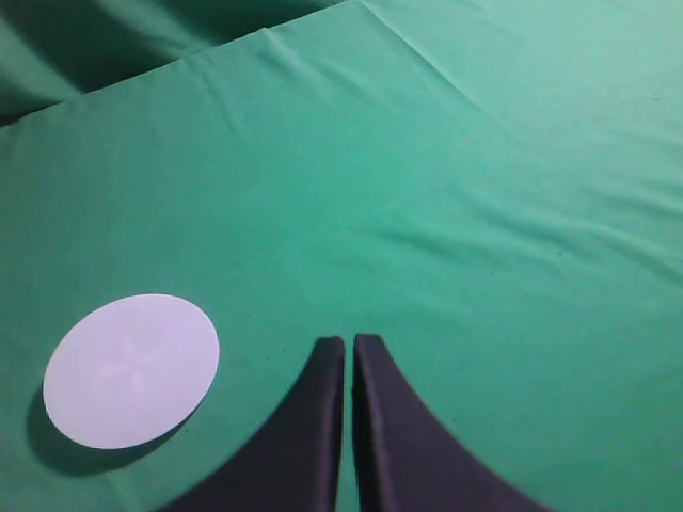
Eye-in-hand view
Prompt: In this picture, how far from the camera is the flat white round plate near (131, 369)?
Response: 372 mm or so.

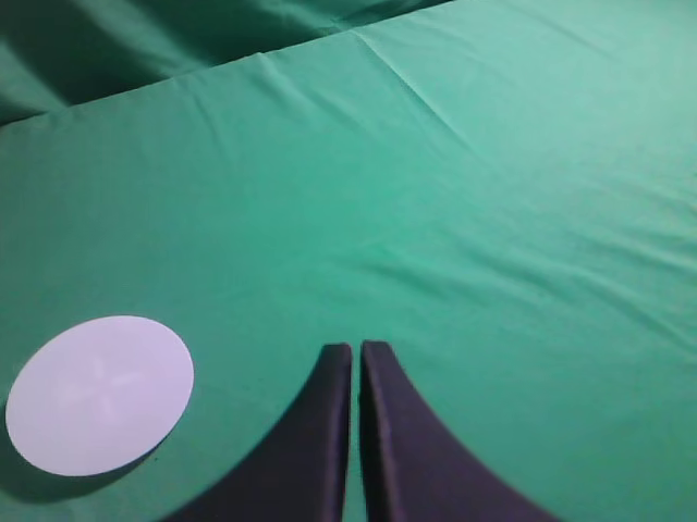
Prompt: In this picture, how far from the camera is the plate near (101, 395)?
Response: 366 mm or so.

